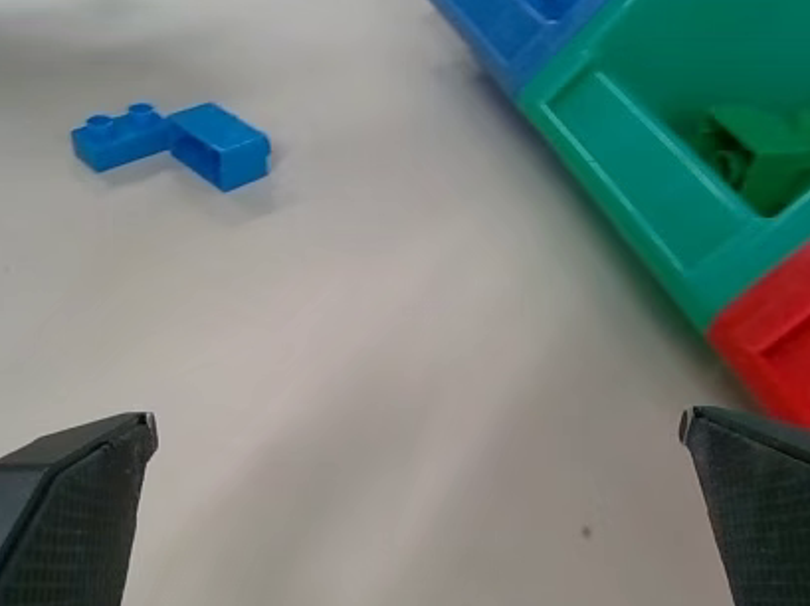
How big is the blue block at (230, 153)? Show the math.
Real span ≈ 3.9 cm
Opposite edges: (169, 117), (266, 175)
Apparent span = √((266 - 169)² + (175 - 117)²) = 113 px
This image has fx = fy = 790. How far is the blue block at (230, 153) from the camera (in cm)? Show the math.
Distance = focal length · real span / apparent span = 790 · 3.9 / 113 = 27.3 cm
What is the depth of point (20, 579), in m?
0.065
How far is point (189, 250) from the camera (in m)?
0.237
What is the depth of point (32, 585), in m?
0.067
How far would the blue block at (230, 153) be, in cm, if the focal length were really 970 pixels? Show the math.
Distance = focal length · real span / apparent span = 970 · 3.9 / 113 = 33.5 cm
